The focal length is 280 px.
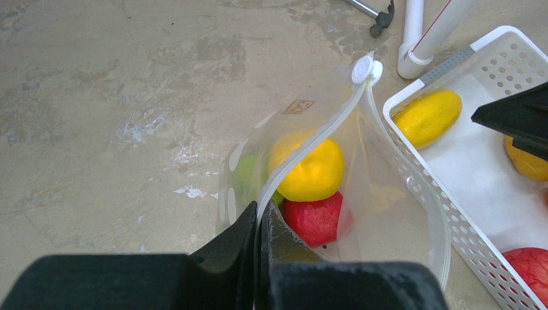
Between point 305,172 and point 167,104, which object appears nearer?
point 305,172

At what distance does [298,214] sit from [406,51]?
0.28m

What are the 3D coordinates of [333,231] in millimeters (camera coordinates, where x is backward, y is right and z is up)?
(-289, 57, -77)

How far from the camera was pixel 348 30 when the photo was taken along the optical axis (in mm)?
428

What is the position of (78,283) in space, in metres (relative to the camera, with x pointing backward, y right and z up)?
(-0.030, -0.022, -0.014)

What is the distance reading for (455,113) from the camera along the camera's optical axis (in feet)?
1.10

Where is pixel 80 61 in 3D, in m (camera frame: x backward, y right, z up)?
(-0.411, -0.296, 0.144)

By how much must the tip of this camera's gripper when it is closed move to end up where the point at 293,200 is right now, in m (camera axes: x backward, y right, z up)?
(-0.122, 0.022, -0.018)

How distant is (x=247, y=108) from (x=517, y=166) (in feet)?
1.20

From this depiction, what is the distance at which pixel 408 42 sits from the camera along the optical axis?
15.41 inches

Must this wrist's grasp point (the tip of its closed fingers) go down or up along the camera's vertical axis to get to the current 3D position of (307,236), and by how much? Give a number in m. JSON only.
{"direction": "down", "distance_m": 0.057}

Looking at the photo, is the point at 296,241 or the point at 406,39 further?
the point at 406,39

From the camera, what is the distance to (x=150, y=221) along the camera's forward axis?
0.35m

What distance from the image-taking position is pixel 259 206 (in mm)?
127

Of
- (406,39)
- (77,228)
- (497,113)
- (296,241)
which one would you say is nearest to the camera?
(296,241)

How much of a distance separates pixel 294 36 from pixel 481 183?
0.34m

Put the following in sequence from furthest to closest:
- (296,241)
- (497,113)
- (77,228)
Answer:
(77,228) → (497,113) → (296,241)

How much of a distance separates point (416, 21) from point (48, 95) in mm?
544

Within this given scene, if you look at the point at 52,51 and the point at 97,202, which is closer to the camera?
the point at 97,202

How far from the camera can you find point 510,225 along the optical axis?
353 mm

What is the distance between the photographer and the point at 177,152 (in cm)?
37.7

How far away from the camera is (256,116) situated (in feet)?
1.28

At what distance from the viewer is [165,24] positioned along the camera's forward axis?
428 mm

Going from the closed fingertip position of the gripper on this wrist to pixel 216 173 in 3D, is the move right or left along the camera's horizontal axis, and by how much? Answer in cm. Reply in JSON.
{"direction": "left", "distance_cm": 7.5}

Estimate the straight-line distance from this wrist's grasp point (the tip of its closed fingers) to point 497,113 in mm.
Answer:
205

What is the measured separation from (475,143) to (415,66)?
5.36 inches

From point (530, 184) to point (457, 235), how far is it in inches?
5.86
